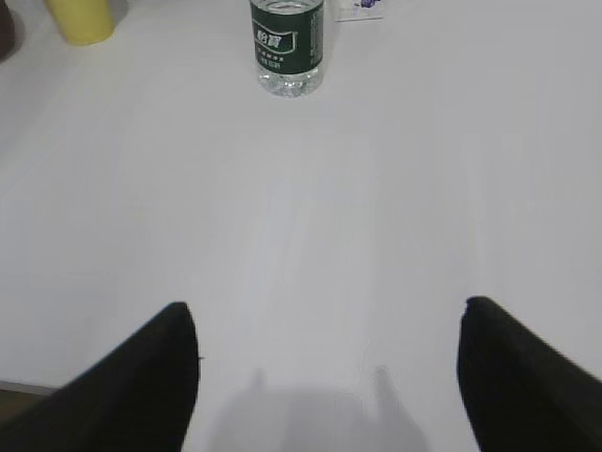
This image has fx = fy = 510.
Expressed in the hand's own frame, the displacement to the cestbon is 2.7 centimetres left, 4.0 centimetres up and 31.6 centimetres forward.
